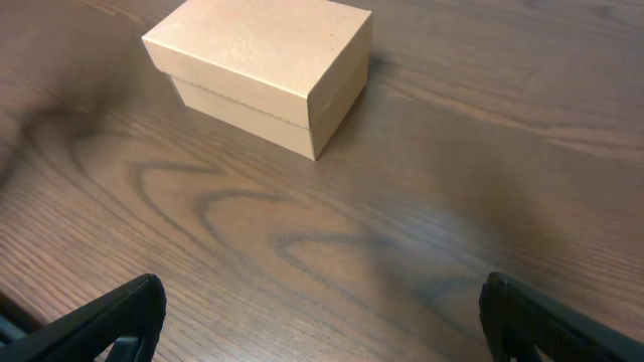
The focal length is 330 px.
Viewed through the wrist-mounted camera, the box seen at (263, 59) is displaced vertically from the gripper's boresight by 0.047 meters up.
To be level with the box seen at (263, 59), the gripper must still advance 0.241 meters.
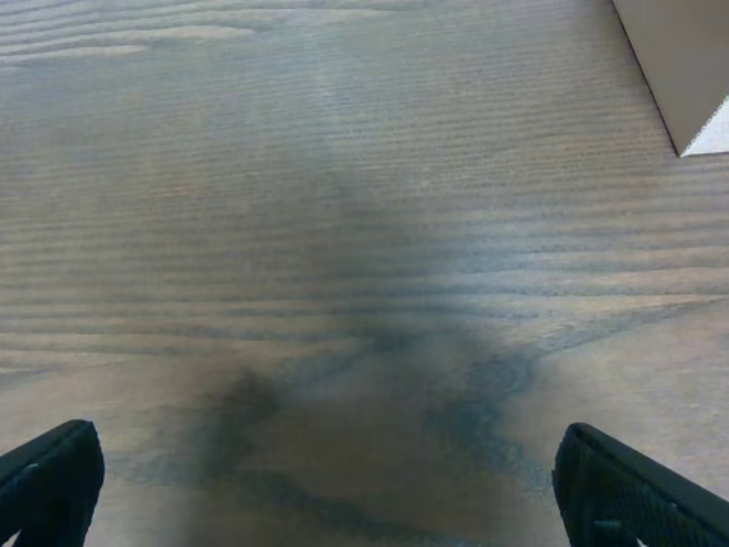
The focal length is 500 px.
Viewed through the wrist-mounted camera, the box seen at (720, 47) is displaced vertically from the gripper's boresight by 0.068 meters up.
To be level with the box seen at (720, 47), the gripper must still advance 0.122 meters.
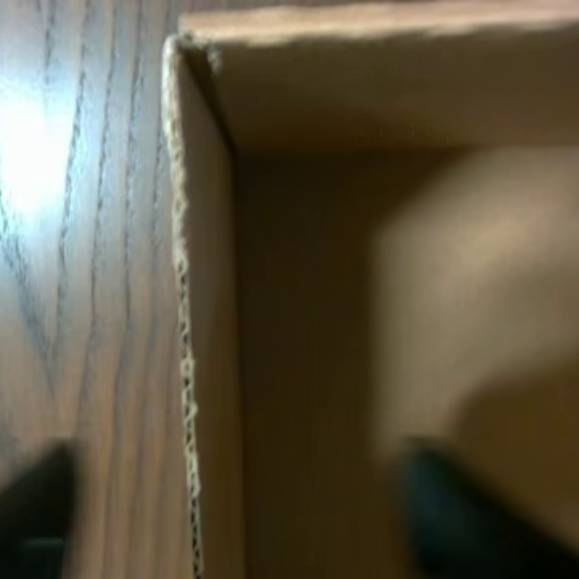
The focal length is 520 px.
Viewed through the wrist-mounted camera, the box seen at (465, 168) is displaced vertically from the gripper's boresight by 0.039 meters up.
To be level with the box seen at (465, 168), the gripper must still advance 0.086 meters.
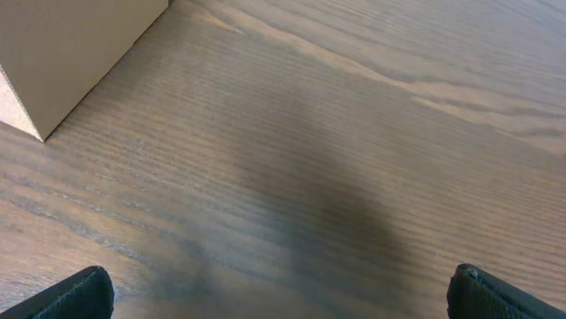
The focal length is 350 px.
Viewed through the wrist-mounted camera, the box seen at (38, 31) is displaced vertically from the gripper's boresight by 0.062 meters up.
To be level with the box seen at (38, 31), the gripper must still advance 0.089 meters.
